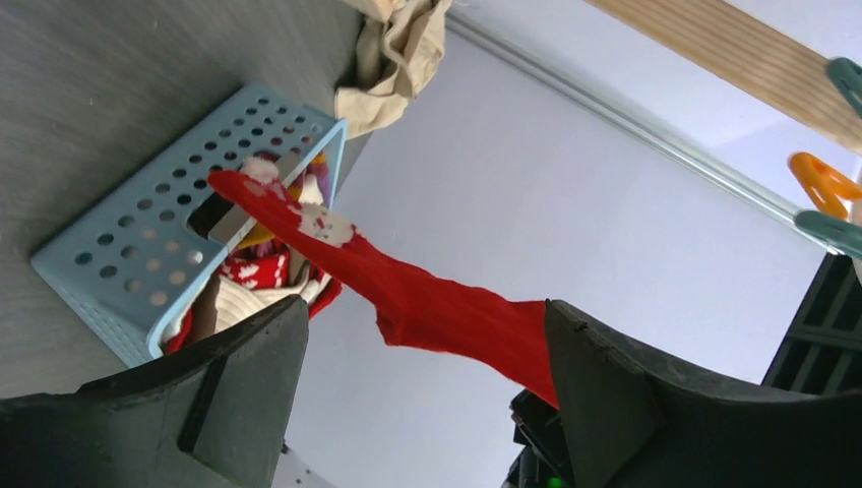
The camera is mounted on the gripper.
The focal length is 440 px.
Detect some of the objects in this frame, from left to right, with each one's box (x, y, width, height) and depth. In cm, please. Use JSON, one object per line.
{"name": "blue plastic basket", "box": [32, 85, 315, 282], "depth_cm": 23.8}
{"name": "beige cloth", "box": [335, 0, 117, 138], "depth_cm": 48.5}
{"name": "wooden board", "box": [586, 0, 276, 155], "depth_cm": 36.0}

